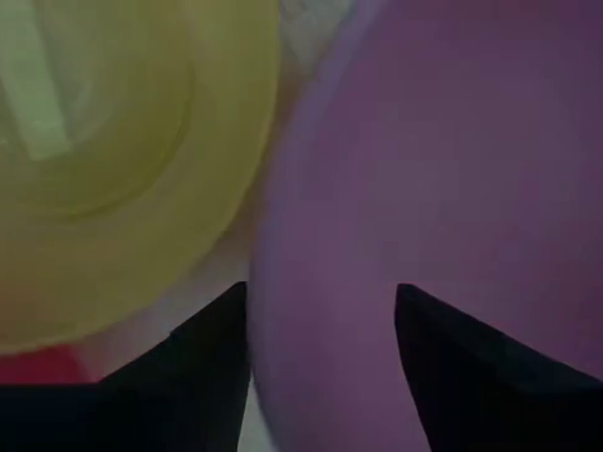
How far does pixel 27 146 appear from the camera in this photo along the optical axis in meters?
0.108

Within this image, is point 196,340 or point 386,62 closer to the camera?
point 196,340

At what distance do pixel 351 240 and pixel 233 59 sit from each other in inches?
2.50

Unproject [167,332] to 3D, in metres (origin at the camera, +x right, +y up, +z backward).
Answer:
(-0.044, -0.035, -0.133)

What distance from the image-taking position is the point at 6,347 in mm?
103

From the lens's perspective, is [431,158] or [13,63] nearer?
[13,63]

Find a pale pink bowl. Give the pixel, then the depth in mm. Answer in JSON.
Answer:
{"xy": [479, 163], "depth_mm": 137}

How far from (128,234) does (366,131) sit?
7.7 cm

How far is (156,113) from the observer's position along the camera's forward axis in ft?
0.373

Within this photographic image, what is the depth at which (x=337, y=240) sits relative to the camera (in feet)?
0.412

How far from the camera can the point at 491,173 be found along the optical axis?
13.9 centimetres

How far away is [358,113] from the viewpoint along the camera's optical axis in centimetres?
12.0

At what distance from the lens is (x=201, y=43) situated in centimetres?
11.2

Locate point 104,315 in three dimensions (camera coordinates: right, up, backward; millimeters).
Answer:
(-57, -26, -115)

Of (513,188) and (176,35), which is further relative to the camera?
(513,188)

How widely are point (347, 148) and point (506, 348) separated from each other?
71 millimetres

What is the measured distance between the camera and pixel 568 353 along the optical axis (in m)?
0.159

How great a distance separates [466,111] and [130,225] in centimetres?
11.0
